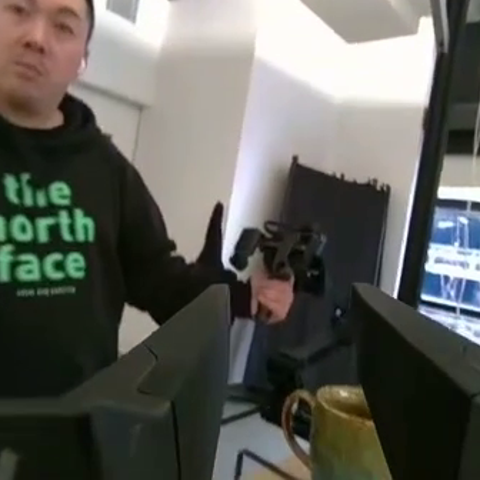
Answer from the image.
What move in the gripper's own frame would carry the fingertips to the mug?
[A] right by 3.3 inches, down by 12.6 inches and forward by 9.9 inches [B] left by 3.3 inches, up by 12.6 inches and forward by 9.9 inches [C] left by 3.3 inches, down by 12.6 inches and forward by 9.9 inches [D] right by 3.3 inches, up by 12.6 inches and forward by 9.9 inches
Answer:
A
